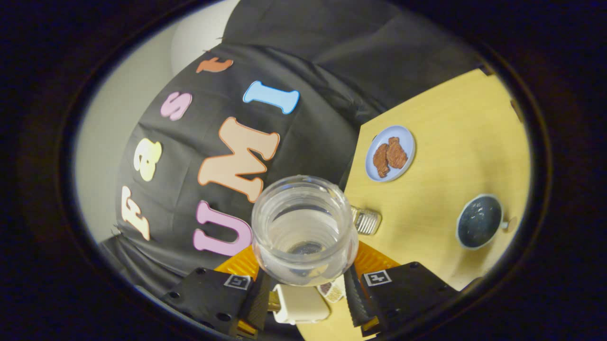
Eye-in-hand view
point-to-point distance the surface at [373, 275]–the surface at [228, 227] (mm): 693
true distance the surface at [361, 180] to the surface at [412, 145] (mm): 251
nearest pick (the surface at [361, 180], the surface at [412, 145]): surface at [412, 145]
Euclidean distance the surface at [428, 104] to the surface at [390, 175] (mm): 321
farthest of the surface at [390, 175] and the surface at [228, 227]: surface at [228, 227]
the surface at [428, 104] depth value (mm): 338
